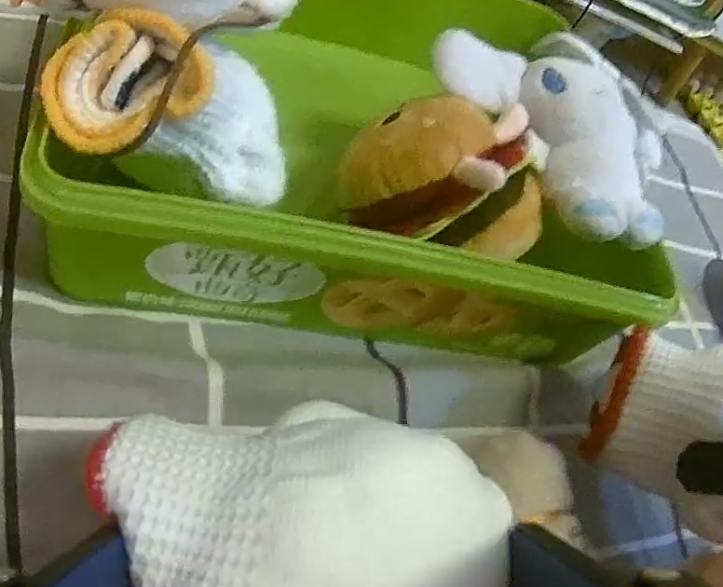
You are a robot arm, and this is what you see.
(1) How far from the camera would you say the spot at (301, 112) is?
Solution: Approximately 0.335m
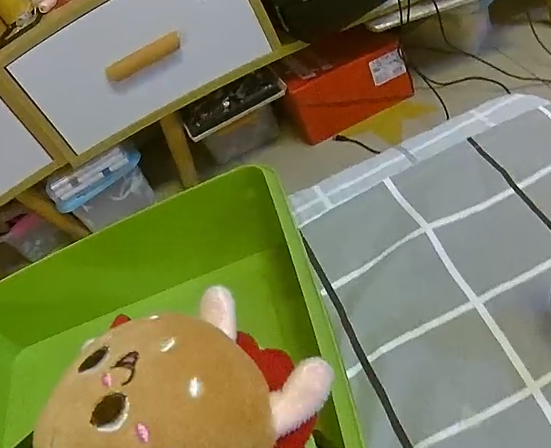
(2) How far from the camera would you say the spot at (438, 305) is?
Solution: Approximately 0.268m
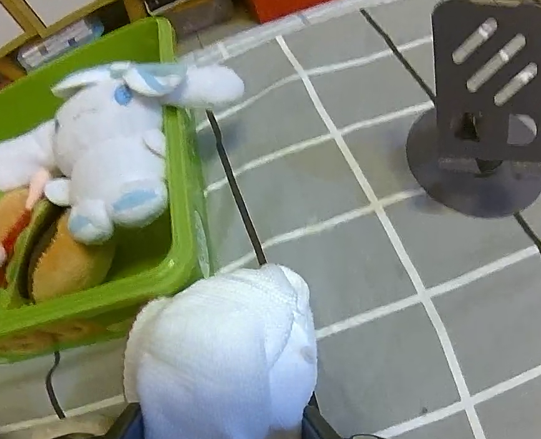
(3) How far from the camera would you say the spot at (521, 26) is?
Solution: Approximately 0.168m
